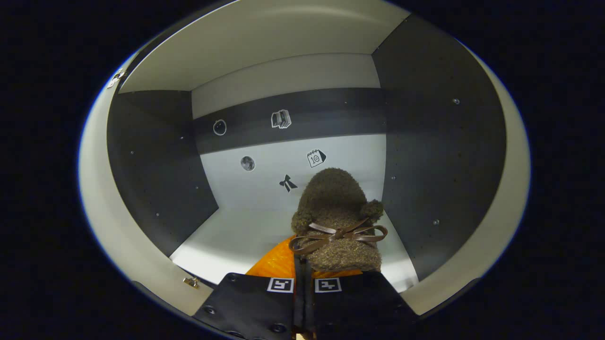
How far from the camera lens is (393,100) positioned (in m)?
0.211

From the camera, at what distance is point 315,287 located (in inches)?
2.33

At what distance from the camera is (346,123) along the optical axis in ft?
0.968

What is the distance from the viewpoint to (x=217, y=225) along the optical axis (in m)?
0.329

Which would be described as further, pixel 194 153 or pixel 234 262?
pixel 194 153

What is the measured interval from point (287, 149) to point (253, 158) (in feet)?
0.288

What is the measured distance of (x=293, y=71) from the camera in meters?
0.260

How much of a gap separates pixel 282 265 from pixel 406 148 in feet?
0.836

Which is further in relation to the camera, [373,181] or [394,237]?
[373,181]

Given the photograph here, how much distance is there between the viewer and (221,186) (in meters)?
0.394

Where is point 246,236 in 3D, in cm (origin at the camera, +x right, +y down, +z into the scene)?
(-12.9, 16.0, 29.4)

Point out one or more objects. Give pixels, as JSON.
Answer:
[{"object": "cabinet", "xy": [444, 156]}, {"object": "brown shoe", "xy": [336, 217]}]

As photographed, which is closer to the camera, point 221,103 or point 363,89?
point 363,89

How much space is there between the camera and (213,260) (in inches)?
8.30

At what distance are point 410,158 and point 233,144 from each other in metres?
0.377

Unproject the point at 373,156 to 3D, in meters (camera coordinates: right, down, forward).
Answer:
(0.159, -0.045, 0.313)

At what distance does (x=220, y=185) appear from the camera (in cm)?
39.3
